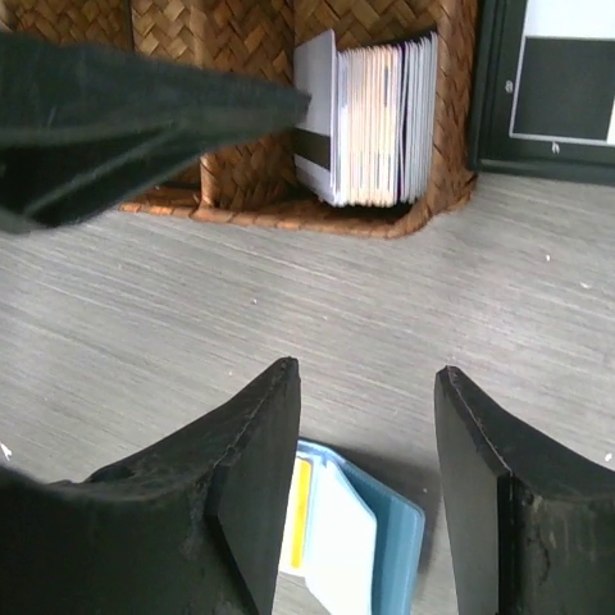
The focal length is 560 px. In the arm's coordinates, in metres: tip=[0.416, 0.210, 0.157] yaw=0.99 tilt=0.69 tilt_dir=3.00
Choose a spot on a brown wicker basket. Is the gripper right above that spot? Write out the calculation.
Brown wicker basket: pixel (224, 35)
Going straight down, the gripper lands at: (464, 273)
Error right in the picture: about -0.092 m
Error up in the picture: about 0.104 m
Picture right, in the arm's axes = (cos(yaw), sin(yaw)) = (cos(0.99), sin(0.99)) = (0.549, 0.836)
Picture up, in the arm's axes = (-sin(yaw), cos(yaw)) = (-0.836, 0.549)
Move = error right * picture right + error up * picture up = -0.092 * (0.549, 0.836) + 0.104 * (-0.836, 0.549) = (-0.137, -0.020) m
Target = tip + move = (0.416, 0.210) + (-0.137, -0.020) = (0.279, 0.190) m
Length of the move = sqrt((-0.137)^2 + (-0.020)^2) = 0.138 m
Lined up (within 0.02 m)? 0.138 >= 0.02, so no
